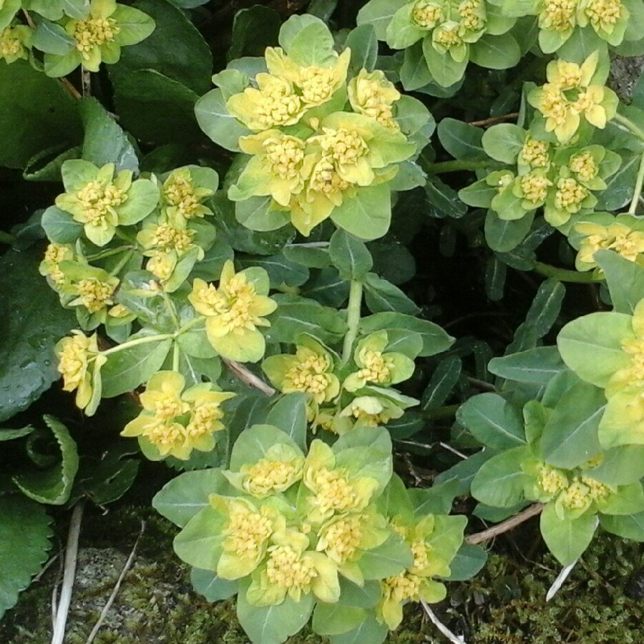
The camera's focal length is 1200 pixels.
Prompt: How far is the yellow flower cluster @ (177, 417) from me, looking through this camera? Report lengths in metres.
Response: ~0.360 metres.

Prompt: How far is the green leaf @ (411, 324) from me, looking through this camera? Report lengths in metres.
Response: ~0.398 metres.

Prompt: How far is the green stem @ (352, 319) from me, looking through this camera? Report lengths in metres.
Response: ~0.392 metres.

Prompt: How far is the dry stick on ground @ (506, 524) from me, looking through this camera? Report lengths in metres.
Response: ~0.417 metres.

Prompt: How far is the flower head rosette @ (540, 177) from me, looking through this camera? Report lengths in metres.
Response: ~0.398 metres.

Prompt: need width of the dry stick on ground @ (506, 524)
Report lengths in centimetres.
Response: ~0.4 centimetres.

